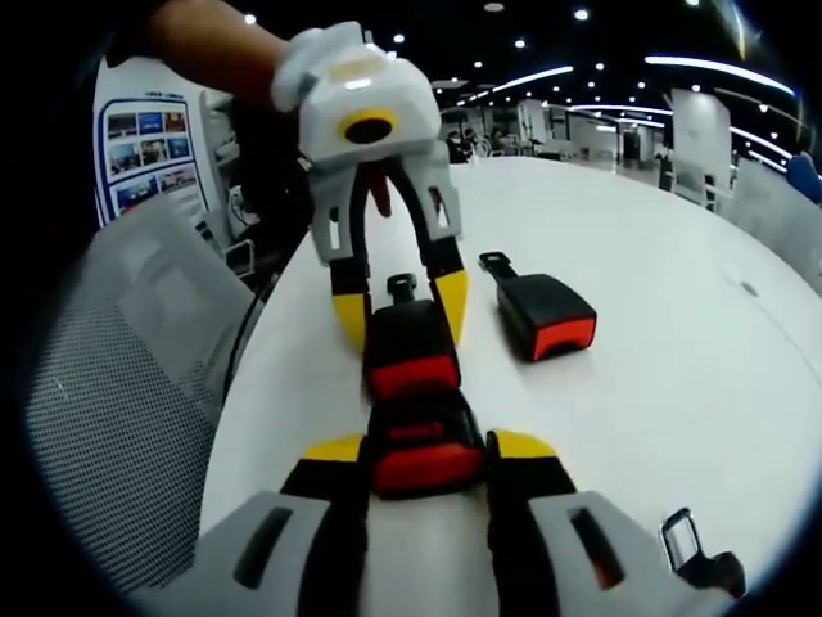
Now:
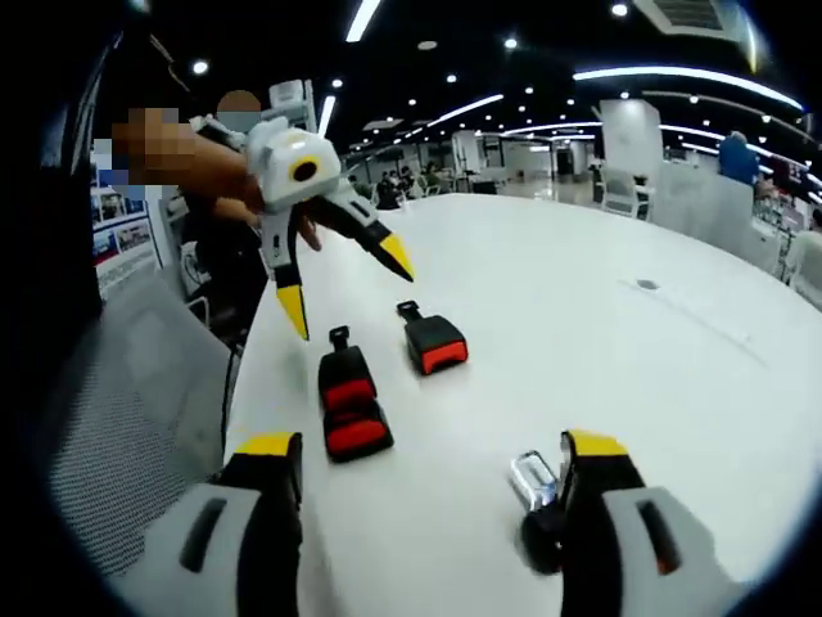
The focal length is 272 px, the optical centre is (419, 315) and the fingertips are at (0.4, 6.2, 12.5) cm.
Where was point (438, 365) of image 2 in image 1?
[552, 349]
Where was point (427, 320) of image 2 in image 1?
[528, 280]
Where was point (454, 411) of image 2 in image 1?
[576, 423]
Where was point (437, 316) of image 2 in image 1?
[543, 276]
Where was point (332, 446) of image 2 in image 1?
[395, 472]
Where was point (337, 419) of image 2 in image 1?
[401, 432]
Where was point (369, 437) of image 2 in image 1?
[454, 469]
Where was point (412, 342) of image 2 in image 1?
[517, 310]
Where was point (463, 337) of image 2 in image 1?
[592, 312]
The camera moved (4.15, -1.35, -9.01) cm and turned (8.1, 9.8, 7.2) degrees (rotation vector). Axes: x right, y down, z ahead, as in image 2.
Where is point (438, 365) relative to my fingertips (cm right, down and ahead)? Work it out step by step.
Same point in image 1: (552, 349)
Lens distortion: too large to triangulate
Depth ≈ 25.4 cm
Right of the camera = (x - centre x) × depth / focal length = (438 - 419) × 25.4 / 272 = 1.8 cm
Down from the camera = (y - centre y) × depth / focal length = (365 - 315) × 25.4 / 272 = 4.7 cm
Offset = (right, down, depth) - fingertips = (1.8, 4.7, 25.4) - (0.4, 6.2, 12.5) = (1.4, -1.5, 12.9) cm
Is that point where the fingertips would close? no
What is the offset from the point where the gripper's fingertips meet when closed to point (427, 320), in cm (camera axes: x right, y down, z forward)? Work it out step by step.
Same point in image 1: (528, 280)
Lens distortion: too large to triangulate
Depth ≈ 29.3 cm
Right of the camera = (x - centre x) × depth / focal length = (427 - 419) × 29.3 / 272 = 0.9 cm
Down from the camera = (y - centre y) × depth / focal length = (320 - 315) × 29.3 / 272 = 0.5 cm
Offset = (right, down, depth) - fingertips = (0.9, 0.5, 29.3) - (0.4, 6.2, 12.5) = (0.5, -5.7, 16.8) cm
Is that point where the fingertips would close? no
